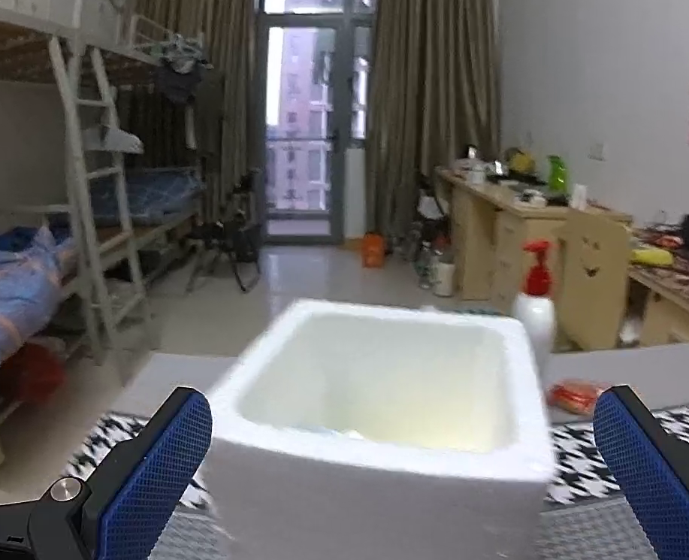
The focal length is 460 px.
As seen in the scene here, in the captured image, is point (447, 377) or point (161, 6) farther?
point (161, 6)

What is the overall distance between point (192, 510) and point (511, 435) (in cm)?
27.5

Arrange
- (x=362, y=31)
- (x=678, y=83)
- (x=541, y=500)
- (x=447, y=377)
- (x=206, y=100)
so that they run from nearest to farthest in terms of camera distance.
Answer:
1. (x=541, y=500)
2. (x=447, y=377)
3. (x=678, y=83)
4. (x=206, y=100)
5. (x=362, y=31)

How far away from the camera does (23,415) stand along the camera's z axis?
1.514 metres

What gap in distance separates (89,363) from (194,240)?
5.177ft

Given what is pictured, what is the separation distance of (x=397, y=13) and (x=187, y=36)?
179.0cm

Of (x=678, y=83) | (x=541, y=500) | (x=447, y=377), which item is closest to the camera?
(x=541, y=500)

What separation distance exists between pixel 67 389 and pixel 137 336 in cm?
59.1

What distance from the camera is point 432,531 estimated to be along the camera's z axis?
188 millimetres

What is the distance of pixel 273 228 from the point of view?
4.127 metres

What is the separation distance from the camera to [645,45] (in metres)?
1.543

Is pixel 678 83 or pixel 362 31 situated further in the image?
pixel 362 31

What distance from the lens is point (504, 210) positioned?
203.2cm

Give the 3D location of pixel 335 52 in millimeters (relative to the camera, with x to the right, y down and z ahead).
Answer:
(-118, -1950, 3656)

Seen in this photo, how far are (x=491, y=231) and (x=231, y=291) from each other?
1679mm

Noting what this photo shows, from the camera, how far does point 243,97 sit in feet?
11.696

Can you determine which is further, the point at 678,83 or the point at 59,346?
the point at 59,346

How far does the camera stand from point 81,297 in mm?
1846

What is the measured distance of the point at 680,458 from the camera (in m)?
0.068

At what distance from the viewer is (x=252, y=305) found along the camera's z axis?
2.769 m

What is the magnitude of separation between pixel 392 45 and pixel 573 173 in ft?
6.373

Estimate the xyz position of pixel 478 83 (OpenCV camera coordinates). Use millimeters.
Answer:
(1104, -1650, 3528)

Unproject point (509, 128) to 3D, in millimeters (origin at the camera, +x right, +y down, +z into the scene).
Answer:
(1293, -1197, 3364)
